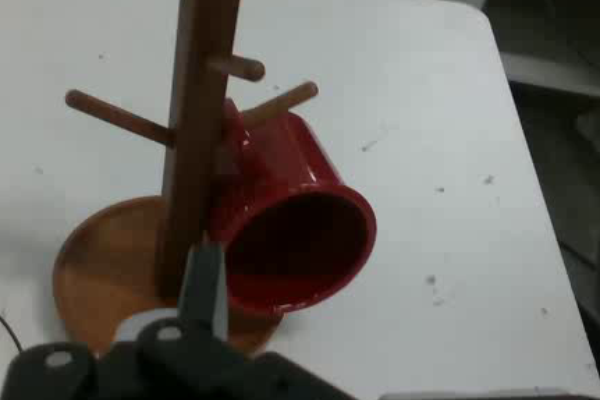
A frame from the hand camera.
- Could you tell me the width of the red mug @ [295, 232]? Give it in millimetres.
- Around 94 millimetres, I'd say.
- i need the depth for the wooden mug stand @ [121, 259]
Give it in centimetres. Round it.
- About 54 centimetres from the camera.
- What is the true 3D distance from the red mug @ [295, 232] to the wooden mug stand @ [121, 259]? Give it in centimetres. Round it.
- Looks like 11 centimetres.
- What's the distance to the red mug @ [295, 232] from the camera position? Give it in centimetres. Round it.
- About 54 centimetres from the camera.
